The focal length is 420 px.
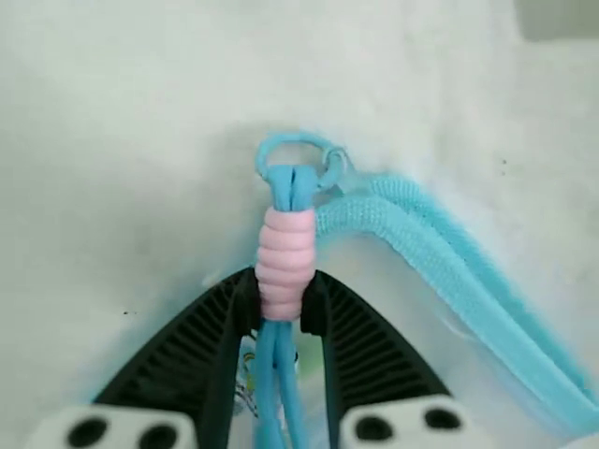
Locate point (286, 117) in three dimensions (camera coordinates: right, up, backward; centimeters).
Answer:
(-0.4, 3.4, -13.5)

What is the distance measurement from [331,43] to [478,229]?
82 millimetres

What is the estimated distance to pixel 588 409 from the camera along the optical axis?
0.170 metres

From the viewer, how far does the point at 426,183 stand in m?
0.144

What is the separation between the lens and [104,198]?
0.148 meters

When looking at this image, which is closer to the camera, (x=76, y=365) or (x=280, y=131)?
(x=280, y=131)

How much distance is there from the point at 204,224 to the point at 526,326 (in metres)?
0.130

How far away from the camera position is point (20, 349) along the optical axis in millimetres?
179

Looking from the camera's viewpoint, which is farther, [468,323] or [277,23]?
[468,323]

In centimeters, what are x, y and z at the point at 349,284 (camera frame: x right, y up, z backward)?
(1.9, -2.4, -16.1)

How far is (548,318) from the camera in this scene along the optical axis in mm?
169

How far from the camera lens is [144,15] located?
0.121 metres

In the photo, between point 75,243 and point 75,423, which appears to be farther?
point 75,243

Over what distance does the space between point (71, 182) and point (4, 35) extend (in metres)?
0.048

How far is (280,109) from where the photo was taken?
134 millimetres

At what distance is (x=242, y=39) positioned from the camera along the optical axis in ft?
0.407

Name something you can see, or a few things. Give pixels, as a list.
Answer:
- blue zip band [440,267]

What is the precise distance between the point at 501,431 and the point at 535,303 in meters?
0.073
